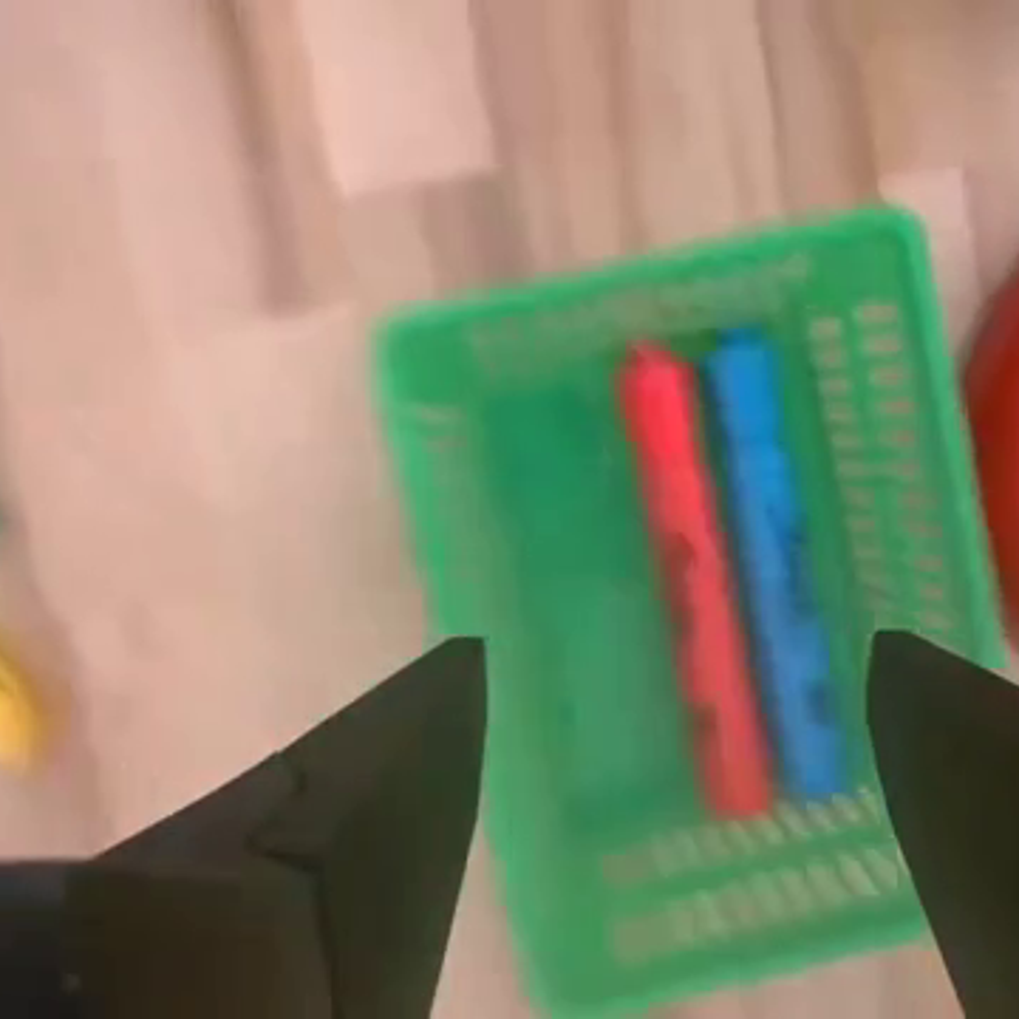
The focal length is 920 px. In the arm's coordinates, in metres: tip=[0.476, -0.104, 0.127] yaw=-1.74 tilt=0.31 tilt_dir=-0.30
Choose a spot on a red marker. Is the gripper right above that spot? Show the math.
Red marker: pixel (672, 567)
Spot straight below the gripper: (615, 560)
Error right in the picture ~ 0.013 m
Error up in the picture ~ -0.001 m
Picture right, in the arm's axes = (cos(yaw), sin(yaw)) = (cos(-1.74), sin(-1.74)) = (-0.168, -0.986)
Picture up, in the arm's axes = (-sin(yaw), cos(yaw)) = (0.986, -0.168)
Move = error right * picture right + error up * picture up = 0.013 * (-0.168, -0.986) + (-0.001) * (0.986, -0.168) = (-0.003, -0.013) m
New position = tip + move = (0.476, -0.104) + (-0.003, -0.013) = (0.473, -0.117) m
Length of the move = sqrt((-0.003)**2 + (-0.013)**2) = 0.013 m
Lined up (within 0.02 m)? 0.013 < 0.02, so yes
